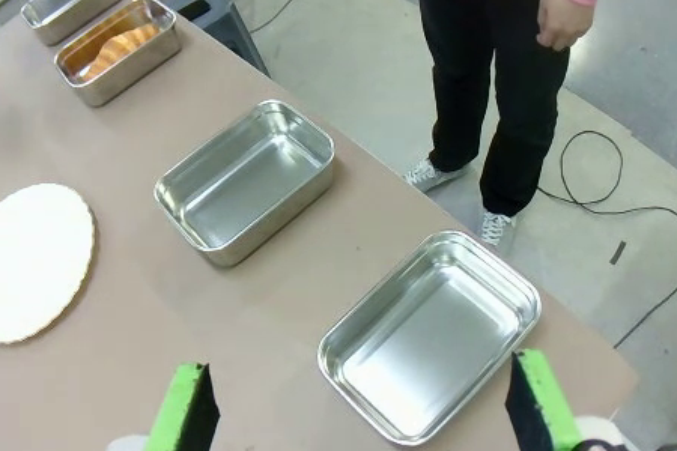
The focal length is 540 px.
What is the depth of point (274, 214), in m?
0.550
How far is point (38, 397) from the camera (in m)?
0.520
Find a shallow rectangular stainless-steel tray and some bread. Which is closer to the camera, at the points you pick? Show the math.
Shallow rectangular stainless-steel tray: at (420, 345), depth ≈ 50.7 cm
Bread: at (119, 45), depth ≈ 76.1 cm
Compare the depths: 50.7 < 76.1
Answer: shallow rectangular stainless-steel tray
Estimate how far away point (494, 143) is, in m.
1.316
